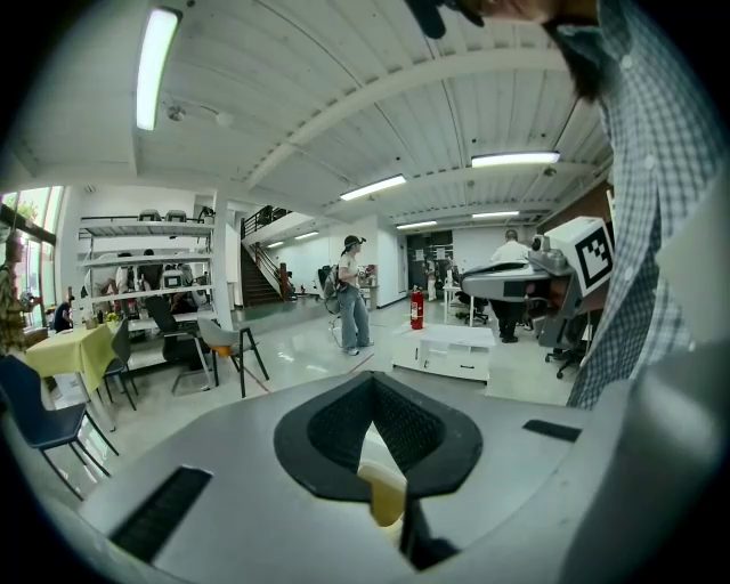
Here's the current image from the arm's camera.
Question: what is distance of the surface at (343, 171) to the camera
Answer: 2628 millimeters

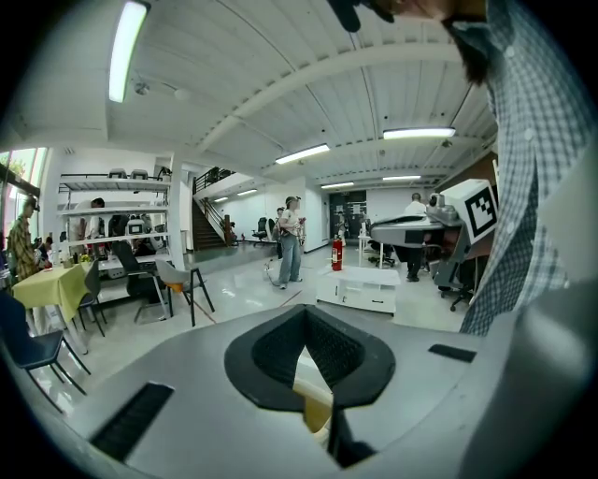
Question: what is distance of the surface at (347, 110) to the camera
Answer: 1739 millimeters

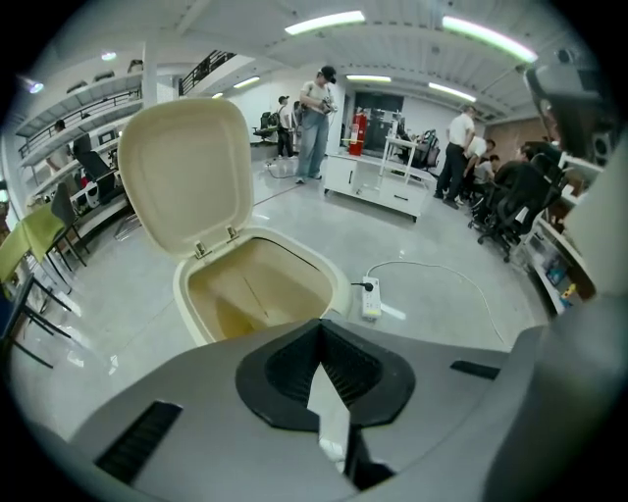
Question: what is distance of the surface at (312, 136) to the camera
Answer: 1599 millimeters

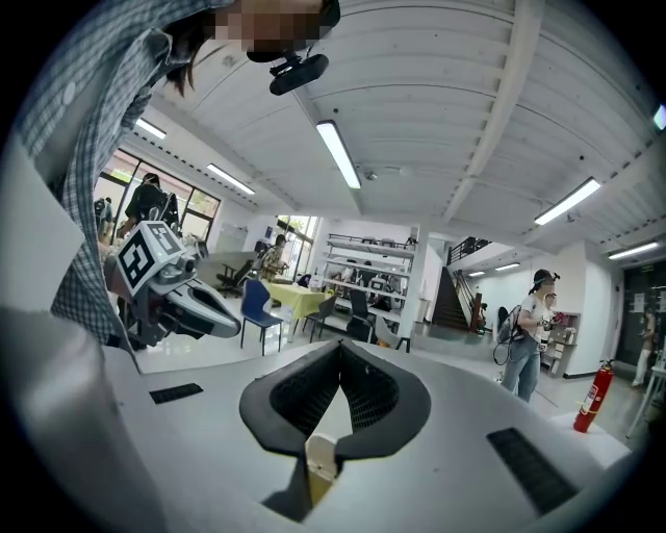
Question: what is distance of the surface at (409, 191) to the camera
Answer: 2561 millimeters

